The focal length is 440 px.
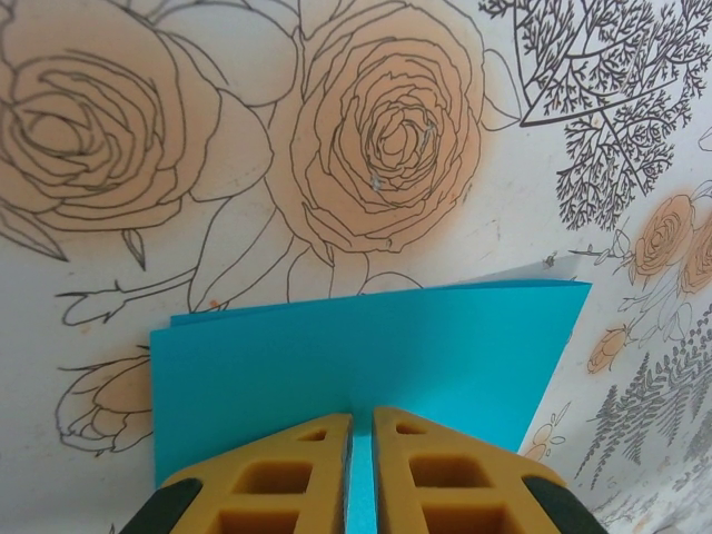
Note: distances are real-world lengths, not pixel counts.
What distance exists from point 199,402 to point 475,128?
0.217 ft

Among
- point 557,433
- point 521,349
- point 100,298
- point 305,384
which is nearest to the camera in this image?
point 100,298

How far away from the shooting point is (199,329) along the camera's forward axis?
66 millimetres

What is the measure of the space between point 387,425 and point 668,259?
4.51 inches

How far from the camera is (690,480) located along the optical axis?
30.1 centimetres

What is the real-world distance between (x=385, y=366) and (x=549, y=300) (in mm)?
46

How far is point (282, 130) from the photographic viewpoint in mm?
60

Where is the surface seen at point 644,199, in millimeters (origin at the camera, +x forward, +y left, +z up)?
(116, -78, 18)

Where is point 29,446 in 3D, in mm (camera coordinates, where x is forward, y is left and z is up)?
(61, 45, -25)

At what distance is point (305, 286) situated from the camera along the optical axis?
0.239 ft

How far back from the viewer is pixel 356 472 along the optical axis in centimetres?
9.9

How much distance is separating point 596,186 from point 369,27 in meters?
0.071

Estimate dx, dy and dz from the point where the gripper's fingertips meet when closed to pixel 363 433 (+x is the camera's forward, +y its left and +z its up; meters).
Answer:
(0.001, -0.001, -0.001)

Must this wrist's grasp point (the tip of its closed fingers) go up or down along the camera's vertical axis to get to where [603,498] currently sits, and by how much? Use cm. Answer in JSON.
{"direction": "down", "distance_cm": 7.9}

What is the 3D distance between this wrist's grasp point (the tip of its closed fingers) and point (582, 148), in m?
0.077

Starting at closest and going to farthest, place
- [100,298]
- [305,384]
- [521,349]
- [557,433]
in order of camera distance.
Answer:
1. [100,298]
2. [305,384]
3. [521,349]
4. [557,433]

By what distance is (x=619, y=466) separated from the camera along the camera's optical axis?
0.204m

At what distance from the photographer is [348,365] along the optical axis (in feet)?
0.276

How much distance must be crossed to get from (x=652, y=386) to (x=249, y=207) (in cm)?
19.3

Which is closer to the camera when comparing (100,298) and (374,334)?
(100,298)

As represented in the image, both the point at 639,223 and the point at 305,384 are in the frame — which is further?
the point at 639,223

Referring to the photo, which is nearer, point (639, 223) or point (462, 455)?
point (462, 455)

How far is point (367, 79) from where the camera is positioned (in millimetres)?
63

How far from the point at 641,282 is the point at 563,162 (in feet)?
0.221

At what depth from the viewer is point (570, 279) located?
11.4cm

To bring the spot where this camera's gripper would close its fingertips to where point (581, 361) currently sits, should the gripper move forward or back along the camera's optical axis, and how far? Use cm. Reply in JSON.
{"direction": "forward", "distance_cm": 4.3}

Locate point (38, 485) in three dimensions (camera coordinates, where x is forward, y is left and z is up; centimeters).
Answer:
(6.4, 4.6, -3.2)
